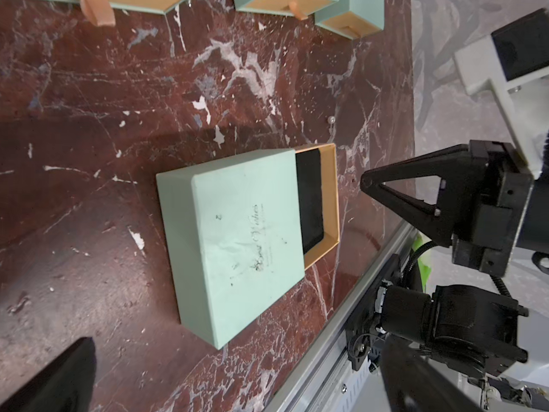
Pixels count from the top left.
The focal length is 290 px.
the point at (x=480, y=68) depth value: 20.0 centimetres
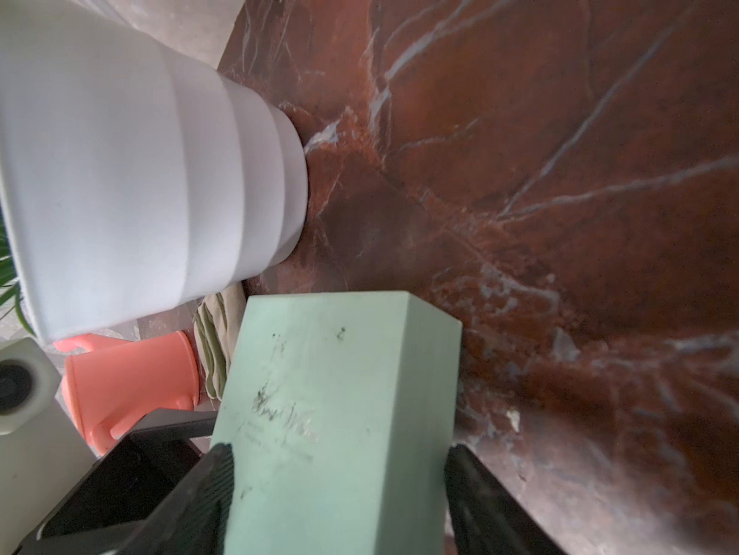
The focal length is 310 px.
the point at (x=281, y=535) depth value: 9.0 centimetres
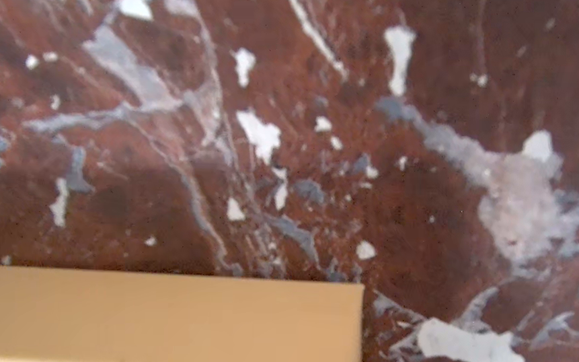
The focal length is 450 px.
the point at (x=104, y=249) depth value: 10.3 centimetres
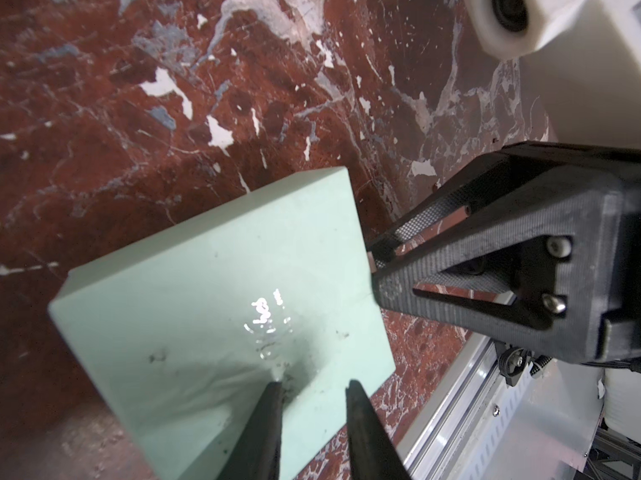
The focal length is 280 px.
the point at (x=526, y=235) depth value: 9.7 centimetres
